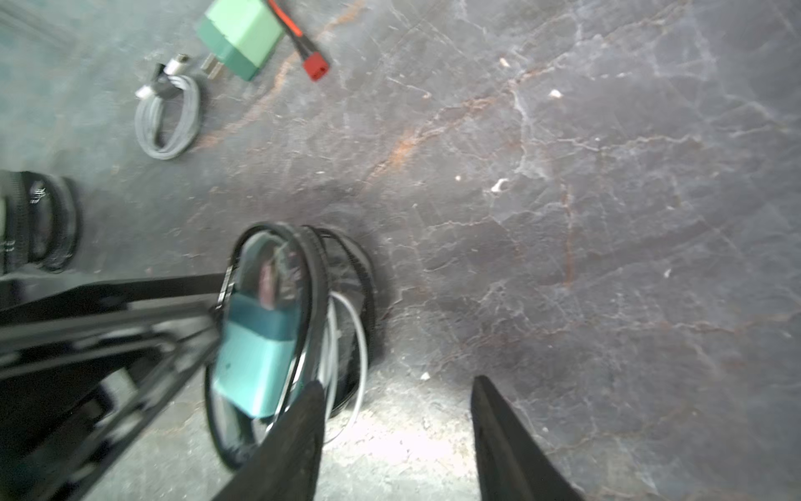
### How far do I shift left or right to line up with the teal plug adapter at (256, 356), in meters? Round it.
Approximately 0.06 meters left.

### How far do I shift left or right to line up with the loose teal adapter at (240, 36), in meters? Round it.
Approximately 0.10 meters left.

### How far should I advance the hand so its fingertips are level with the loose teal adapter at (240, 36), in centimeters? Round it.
16 centimeters from the fingertips.

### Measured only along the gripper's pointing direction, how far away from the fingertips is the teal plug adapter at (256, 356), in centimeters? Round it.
Still 2 centimeters.

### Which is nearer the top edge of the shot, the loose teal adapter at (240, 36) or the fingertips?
The loose teal adapter at (240, 36) is closer to the top edge than the fingertips.

